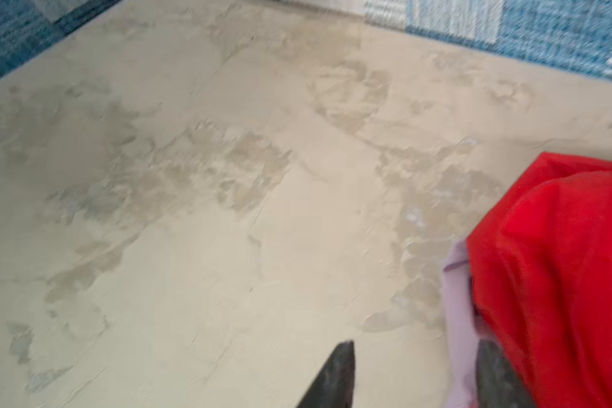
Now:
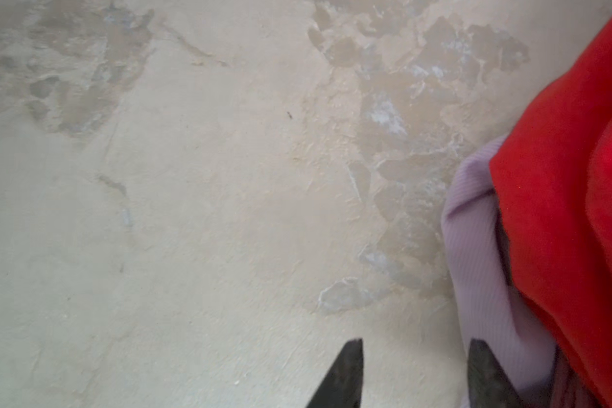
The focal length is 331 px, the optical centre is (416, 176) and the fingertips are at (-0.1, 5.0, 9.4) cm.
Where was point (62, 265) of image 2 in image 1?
[218, 283]
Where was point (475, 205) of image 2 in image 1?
[459, 266]
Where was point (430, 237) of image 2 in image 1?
[435, 291]
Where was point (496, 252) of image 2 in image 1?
[467, 289]
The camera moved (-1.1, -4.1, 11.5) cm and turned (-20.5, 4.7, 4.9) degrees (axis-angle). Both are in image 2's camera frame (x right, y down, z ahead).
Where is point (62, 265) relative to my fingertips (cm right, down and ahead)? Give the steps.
Same point in image 1: (218, 283)
Lens distortion: small
With the camera's turn undone = (218, 283) rotated by (20.5, -4.7, -4.9) degrees = (197, 181)
Parallax in x = 197 - 62 = 135 px
Pixels from centre = 197 - 416 = -219 px
Depth = (focal length × move right - pixels from centre × move ahead) / parallax = (331 × (-1.1) - (-219) × 11.5) / 135 = (-364.1 - (-2518.5)) / 135 = 2154.4 / 135 = 16.0 cm
Right of the camera ≈ -17.1 cm
Down from the camera ≈ 4.1 cm
From the fingertips = (right, down, depth) - fingertips = (-17.1, 4.1, 16.0) - (-0.1, 5.0, 9.4) = (-17.0, -0.9, 6.6) cm
Would closing now pinch that exact spot? no
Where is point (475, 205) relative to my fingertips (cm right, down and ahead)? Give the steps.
Same point in image 1: (459, 266)
Lens distortion: small, but non-square pixels can throw off triangulation
Depth by eye ≈ 13.4 cm
Right of the camera = (x - centre x) × depth / focal length = (475 - 416) × 13.4 / 331 = 2.4 cm
Down from the camera = (y - centre y) × depth / focal length = (205 - 176) × 13.4 / 331 = 1.2 cm
From the fingertips = (right, down, depth) - fingertips = (2.4, 1.2, 13.4) - (-0.1, 5.0, 9.4) = (2.5, -3.8, 4.0) cm
Would closing now pinch that exact spot? no
